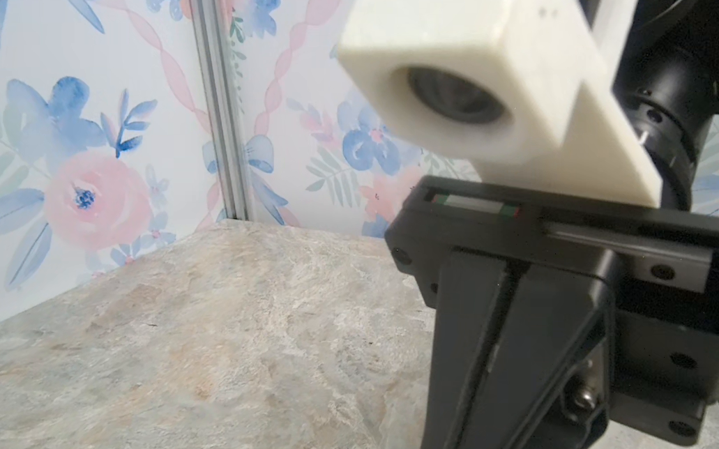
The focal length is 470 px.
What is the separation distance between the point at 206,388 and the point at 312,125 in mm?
490

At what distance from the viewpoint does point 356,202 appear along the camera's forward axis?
2.685 ft

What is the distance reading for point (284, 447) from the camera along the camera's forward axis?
0.344 m

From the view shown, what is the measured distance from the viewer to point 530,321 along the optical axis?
108 mm

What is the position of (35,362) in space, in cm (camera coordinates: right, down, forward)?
(-29.7, 12.3, 47.8)

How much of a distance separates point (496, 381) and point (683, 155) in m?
0.110

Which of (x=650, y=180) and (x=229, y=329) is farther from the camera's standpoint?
(x=229, y=329)

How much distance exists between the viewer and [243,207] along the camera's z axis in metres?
0.908

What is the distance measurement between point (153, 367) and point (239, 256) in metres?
0.251

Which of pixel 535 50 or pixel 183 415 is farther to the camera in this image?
pixel 183 415

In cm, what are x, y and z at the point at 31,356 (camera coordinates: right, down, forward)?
(-30.6, 12.1, 48.9)

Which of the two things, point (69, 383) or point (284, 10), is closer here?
point (69, 383)

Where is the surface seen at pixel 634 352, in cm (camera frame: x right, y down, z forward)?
(8.0, 3.5, 12.4)

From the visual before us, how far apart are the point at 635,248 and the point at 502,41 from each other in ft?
0.254

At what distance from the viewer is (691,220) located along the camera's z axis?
0.106 m

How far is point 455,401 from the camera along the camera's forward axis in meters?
0.110

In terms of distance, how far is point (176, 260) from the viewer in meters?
0.691

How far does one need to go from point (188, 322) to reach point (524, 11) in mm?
523

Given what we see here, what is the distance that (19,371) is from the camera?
1.530 ft

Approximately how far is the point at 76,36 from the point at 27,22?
0.177 ft

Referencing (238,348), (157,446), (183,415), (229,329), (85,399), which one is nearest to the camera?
(157,446)

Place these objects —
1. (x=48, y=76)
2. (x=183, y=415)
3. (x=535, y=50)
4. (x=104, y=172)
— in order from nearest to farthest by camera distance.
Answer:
(x=535, y=50), (x=183, y=415), (x=48, y=76), (x=104, y=172)

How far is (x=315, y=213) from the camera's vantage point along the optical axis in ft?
2.828
